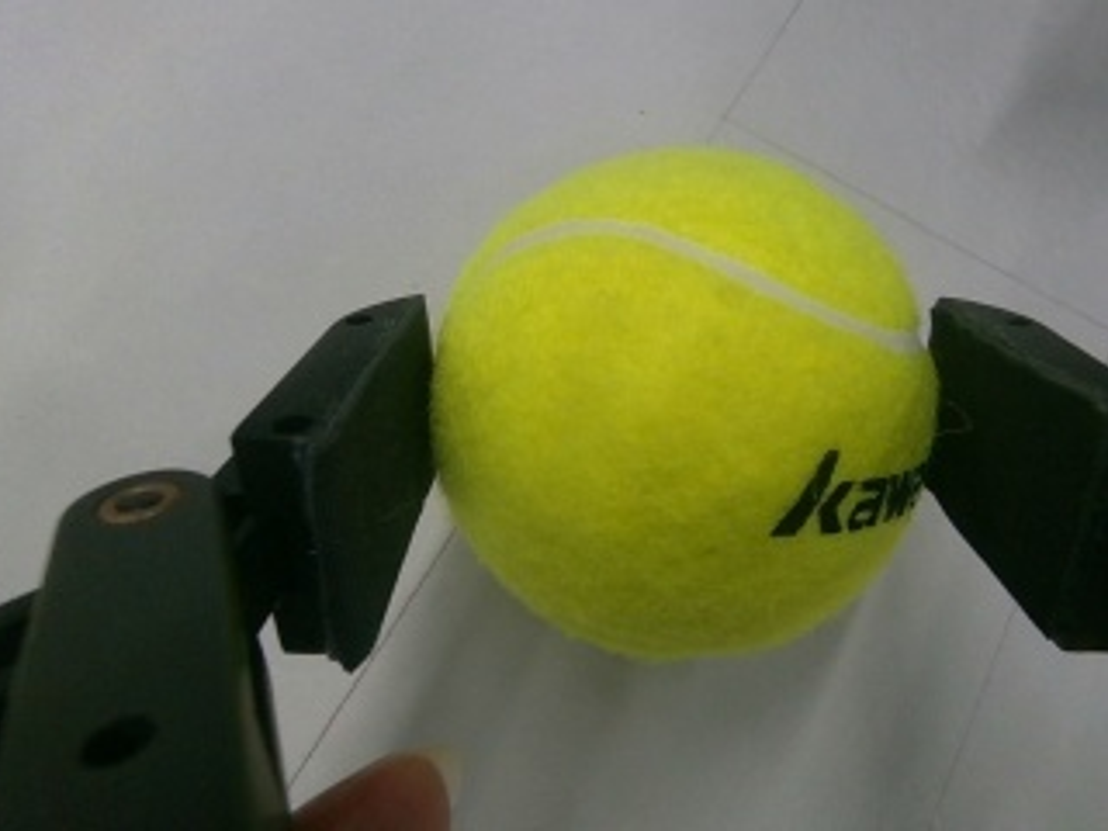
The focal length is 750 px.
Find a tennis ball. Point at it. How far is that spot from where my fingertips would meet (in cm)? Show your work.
Where the fingertips would meet: pixel (663, 383), depth ≈ 10.8 cm
Tennis ball: pixel (683, 396), depth ≈ 6.9 cm
Forward = object depth - fingertip depth = 6.9 - 10.8 = -3.9 cm
Right of the fingertips ≈ 0.0 cm
Down from the fingertips ≈ 0.3 cm
Total distance = √(forward² + right² + down²) = √((-3.9)² + 0.0² + 0.3²) = 3.9 cm
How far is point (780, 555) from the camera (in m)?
0.07
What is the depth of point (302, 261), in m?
0.14
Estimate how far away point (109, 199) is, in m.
0.14
